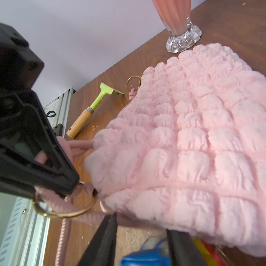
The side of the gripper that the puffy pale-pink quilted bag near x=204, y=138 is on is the right.
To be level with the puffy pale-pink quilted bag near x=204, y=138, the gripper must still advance 0.03 m.
